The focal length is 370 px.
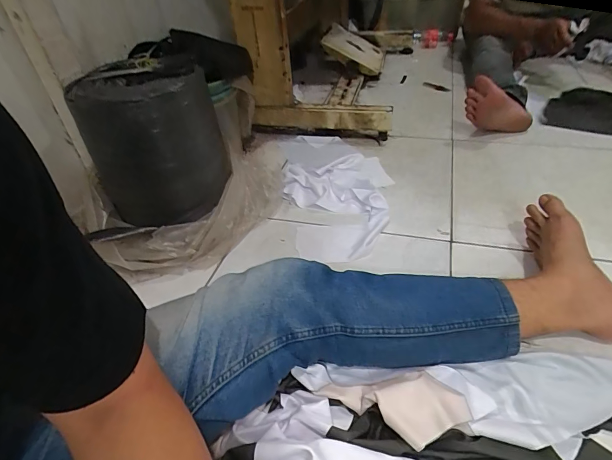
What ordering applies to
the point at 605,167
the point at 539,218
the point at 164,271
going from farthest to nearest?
the point at 605,167 → the point at 164,271 → the point at 539,218

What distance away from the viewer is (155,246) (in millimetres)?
645

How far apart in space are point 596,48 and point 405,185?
3.057 feet

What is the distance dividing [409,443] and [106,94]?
64.1cm

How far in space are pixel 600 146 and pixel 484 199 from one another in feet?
1.133

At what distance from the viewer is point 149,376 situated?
0.294 m

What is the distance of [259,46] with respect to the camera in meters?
0.996

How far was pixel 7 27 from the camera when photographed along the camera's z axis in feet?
1.900

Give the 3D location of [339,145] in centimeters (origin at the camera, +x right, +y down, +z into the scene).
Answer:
(8.5, -21.5, 94.2)

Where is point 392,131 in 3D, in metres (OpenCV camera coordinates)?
(0.216, -0.246, 0.918)

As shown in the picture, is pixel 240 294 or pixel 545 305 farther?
pixel 545 305

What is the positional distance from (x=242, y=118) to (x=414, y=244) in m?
0.561

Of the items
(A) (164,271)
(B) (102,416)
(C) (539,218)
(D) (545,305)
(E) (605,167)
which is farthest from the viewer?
(E) (605,167)

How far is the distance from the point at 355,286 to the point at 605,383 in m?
0.316

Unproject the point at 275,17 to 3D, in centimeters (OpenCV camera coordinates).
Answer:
(-7.9, -55.1, 95.8)

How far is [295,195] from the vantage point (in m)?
0.785

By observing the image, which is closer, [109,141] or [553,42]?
[109,141]

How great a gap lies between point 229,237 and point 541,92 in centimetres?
93.7

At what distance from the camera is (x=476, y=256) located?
623mm

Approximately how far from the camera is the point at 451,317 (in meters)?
0.436

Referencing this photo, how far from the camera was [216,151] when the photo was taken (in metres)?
0.705

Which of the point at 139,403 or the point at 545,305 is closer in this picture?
the point at 139,403

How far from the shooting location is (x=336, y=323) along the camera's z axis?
413mm
